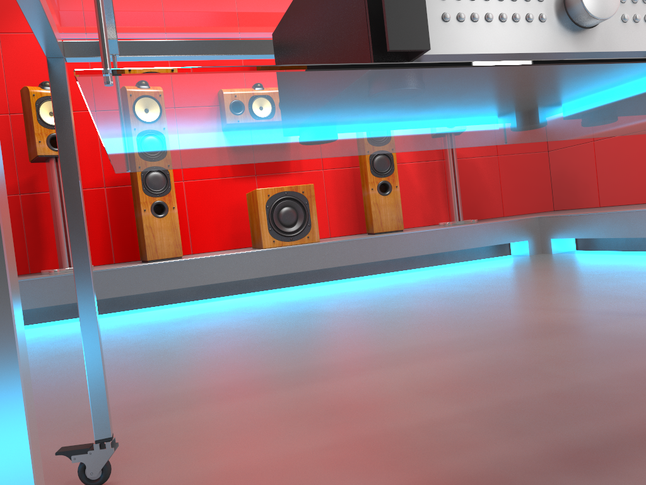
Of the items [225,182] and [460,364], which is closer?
[460,364]

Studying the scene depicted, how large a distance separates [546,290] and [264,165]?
2.30 meters

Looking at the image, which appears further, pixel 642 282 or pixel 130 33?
pixel 642 282

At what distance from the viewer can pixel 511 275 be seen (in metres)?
2.82

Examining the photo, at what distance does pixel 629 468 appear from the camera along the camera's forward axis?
733 mm

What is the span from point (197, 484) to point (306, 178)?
3.33 meters

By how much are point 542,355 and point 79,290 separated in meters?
1.01

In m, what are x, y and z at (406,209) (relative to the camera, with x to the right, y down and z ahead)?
(0.64, -0.25, 4.30)

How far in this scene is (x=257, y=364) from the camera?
60.1 inches

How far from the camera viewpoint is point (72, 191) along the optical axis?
834 mm

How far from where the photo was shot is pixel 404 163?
14.1 ft

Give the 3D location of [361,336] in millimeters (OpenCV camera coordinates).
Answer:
(121, 292, 1745)

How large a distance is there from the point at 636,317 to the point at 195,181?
2908 millimetres

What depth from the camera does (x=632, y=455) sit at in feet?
2.52

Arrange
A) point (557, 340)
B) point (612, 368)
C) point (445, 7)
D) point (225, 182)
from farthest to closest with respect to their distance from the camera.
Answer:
point (225, 182) → point (557, 340) → point (612, 368) → point (445, 7)

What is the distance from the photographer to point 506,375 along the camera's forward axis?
3.89 feet

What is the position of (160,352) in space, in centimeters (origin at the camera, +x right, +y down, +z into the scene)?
(-54, 36, 185)

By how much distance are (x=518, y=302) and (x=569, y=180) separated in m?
2.88

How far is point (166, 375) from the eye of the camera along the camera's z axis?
152 centimetres

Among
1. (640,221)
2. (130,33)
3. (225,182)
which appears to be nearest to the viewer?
(130,33)

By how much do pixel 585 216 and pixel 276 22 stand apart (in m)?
2.95

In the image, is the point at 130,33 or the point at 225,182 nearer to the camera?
the point at 130,33

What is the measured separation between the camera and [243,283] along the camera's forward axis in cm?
332
